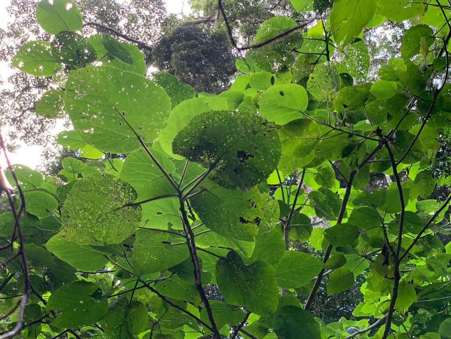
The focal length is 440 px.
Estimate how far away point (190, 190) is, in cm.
102.5
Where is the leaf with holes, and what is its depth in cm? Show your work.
Position in the image: (231, 146)
Endpoints: (177, 135), (279, 158)
Apparent size = √((279 - 177)² + (158 - 135)²) = 105 px
True size ≈ 24.0 cm
Depth = focal length × true size / apparent size = 440 × 24.0 / 105 = 100.6 cm
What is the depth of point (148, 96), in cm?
101.3
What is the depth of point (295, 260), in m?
1.154
